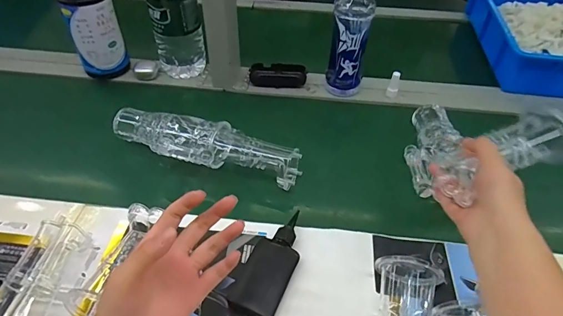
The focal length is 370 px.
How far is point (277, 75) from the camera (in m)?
0.72
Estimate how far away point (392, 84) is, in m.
0.70
